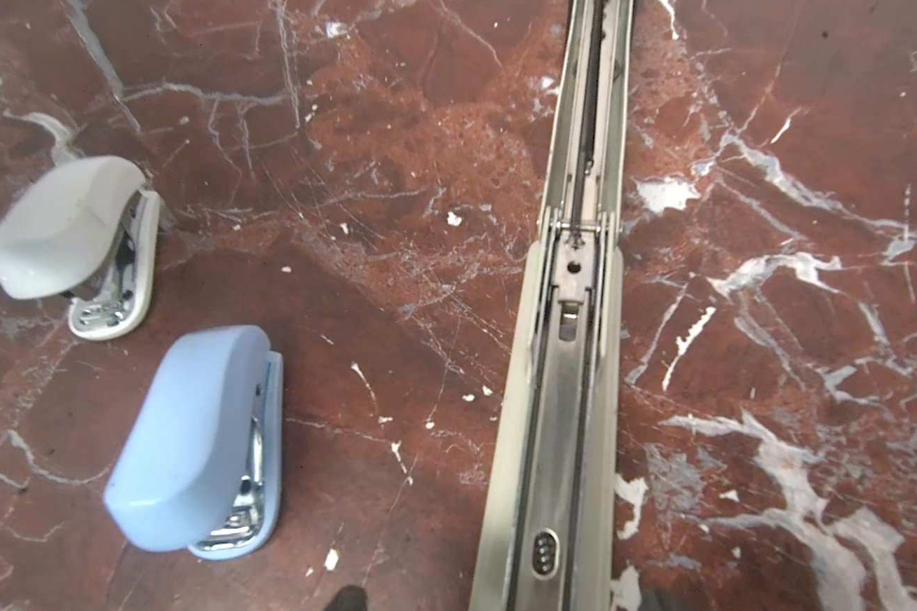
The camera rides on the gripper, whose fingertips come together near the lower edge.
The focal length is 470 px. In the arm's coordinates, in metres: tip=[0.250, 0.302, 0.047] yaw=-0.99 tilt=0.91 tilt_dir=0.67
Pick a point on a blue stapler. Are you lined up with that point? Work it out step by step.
Blue stapler: at (193, 488)
Going straight down, the gripper lands at: (495, 606)
Gap right in the picture ≈ -0.071 m
Gap up in the picture ≈ 0.024 m
Picture right, in the arm's axes = (cos(yaw), sin(yaw)) = (cos(-0.99), sin(-0.99)) = (0.549, -0.836)
Picture up, in the arm's axes = (-sin(yaw), cos(yaw)) = (0.836, 0.549)
Move = gap right × picture right + gap up × picture up = -0.071 × (0.549, -0.836) + 0.024 × (0.836, 0.549) = (-0.019, 0.073) m
New position = tip + move = (0.250, 0.302) + (-0.019, 0.073) = (0.231, 0.375) m
Distance to move = √((-0.019)² + 0.073²) = 0.075 m
Lined up (within 0.02 m)? 0.075 ≥ 0.02, so no
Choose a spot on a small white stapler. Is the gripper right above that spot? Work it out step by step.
Small white stapler: at (72, 242)
Going straight down, the gripper lands at: (495, 606)
Gap right in the picture ≈ -0.136 m
Gap up in the picture ≈ 0.097 m
Picture right, in the arm's axes = (cos(yaw), sin(yaw)) = (cos(-0.99), sin(-0.99)) = (0.549, -0.836)
Picture up, in the arm's axes = (-sin(yaw), cos(yaw)) = (0.836, 0.549)
Move = gap right × picture right + gap up × picture up = -0.136 × (0.549, -0.836) + 0.097 × (0.836, 0.549) = (0.006, 0.167) m
New position = tip + move = (0.250, 0.302) + (0.006, 0.167) = (0.256, 0.469) m
Distance to move = √(0.006² + 0.167²) = 0.167 m
Lined up (within 0.02 m)? 0.167 ≥ 0.02, so no
